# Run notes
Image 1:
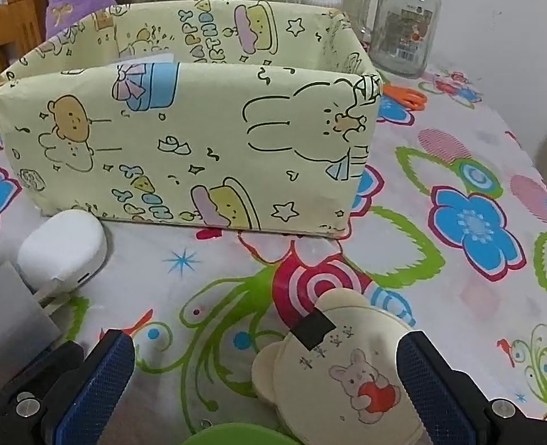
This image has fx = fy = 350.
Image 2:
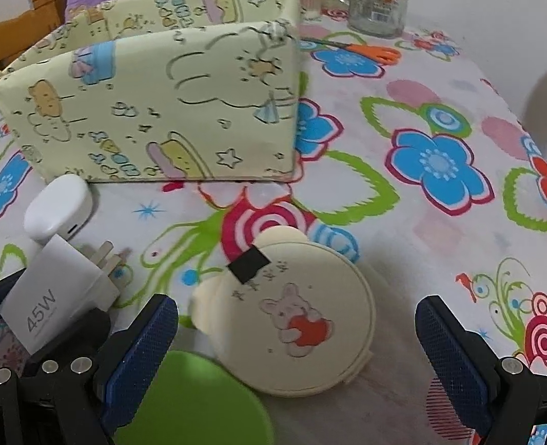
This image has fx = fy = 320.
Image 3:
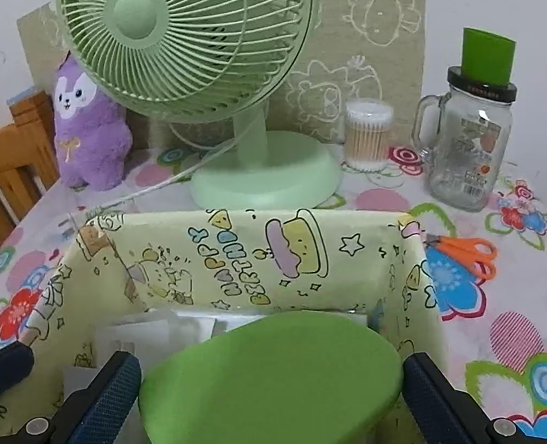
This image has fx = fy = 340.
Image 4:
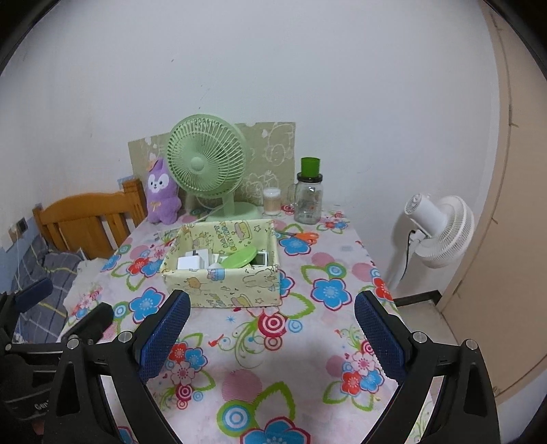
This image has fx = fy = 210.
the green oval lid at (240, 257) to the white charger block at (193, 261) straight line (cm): 9.7
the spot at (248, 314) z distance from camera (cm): 35.0
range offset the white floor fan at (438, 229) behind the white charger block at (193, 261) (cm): 20.8
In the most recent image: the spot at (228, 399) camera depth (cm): 21.7
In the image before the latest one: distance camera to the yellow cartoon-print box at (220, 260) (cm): 19.7
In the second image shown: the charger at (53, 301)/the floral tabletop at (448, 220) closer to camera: charger
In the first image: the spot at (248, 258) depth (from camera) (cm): 18.5
